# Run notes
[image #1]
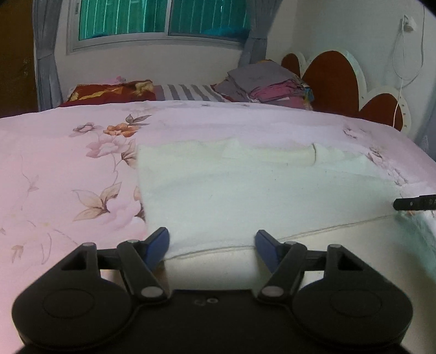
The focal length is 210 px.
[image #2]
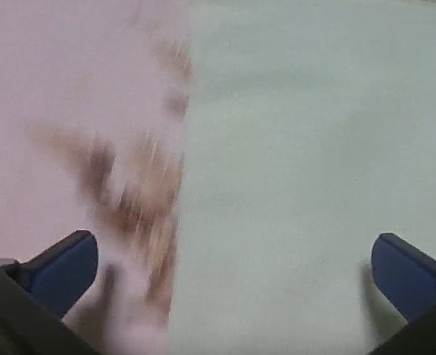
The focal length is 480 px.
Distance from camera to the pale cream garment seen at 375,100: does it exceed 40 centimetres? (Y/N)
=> N.
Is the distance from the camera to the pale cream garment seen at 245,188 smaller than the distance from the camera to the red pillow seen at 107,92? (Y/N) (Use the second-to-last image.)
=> Y.
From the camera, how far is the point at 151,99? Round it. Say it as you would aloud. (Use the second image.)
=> Twenty-four centimetres.
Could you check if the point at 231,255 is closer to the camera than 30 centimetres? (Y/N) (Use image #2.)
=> Y.
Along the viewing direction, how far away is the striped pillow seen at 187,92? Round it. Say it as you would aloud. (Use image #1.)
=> One hundred forty-two centimetres.
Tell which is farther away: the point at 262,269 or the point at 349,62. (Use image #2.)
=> The point at 349,62.
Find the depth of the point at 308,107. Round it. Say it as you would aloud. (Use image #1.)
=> One hundred thirty-four centimetres.
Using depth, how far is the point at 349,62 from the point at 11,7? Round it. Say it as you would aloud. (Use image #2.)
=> Twenty-four centimetres.
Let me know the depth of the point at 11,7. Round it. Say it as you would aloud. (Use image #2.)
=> Thirty centimetres.
